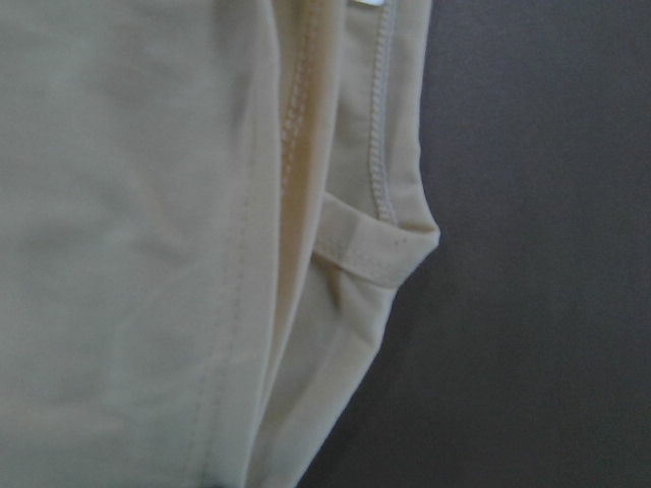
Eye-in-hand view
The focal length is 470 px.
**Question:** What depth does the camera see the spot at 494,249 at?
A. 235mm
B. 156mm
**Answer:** B.

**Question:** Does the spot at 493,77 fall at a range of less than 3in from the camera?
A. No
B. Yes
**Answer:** A.

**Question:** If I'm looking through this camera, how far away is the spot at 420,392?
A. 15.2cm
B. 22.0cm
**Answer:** A.

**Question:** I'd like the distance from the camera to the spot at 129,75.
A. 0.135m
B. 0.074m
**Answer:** A.

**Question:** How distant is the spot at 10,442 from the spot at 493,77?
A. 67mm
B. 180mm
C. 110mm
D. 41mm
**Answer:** B.

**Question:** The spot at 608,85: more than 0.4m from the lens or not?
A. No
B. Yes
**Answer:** A.

